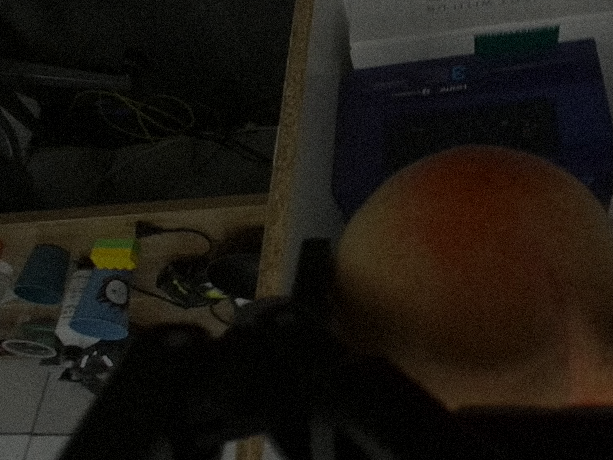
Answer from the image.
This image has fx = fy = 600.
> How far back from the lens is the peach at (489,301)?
124mm
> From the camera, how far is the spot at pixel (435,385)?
125mm
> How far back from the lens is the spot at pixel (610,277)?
127mm
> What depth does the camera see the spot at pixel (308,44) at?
251mm
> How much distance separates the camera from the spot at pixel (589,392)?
120mm
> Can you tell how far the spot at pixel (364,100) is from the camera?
296mm
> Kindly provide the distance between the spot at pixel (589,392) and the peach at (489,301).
28mm
